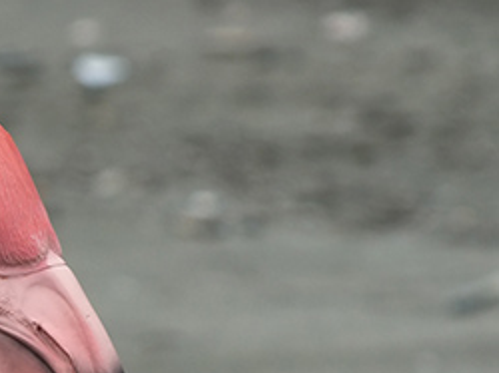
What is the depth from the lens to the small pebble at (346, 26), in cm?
1544.3
